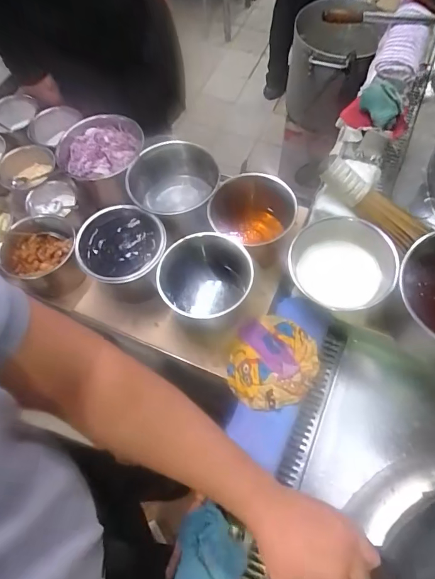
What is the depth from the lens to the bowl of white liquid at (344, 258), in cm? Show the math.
Opposite edges: (287, 264), (399, 264)
Physical span across the line of sight ~ 19.6 cm
Span in pixels = 399 - 287 = 112 px
Focal length ~ 400 px
Distance = focal length * physical span / span in pixels = 400 * 19.6 / 112 = 70.0 cm
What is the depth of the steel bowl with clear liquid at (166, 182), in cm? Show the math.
Opposite edges: (125, 177), (219, 177)
Physical span across the line of sight ~ 18.3 cm
Span in pixels = 219 - 125 = 94 px
Distance = focal length * physical span / span in pixels = 400 * 18.3 / 94 = 77.9 cm
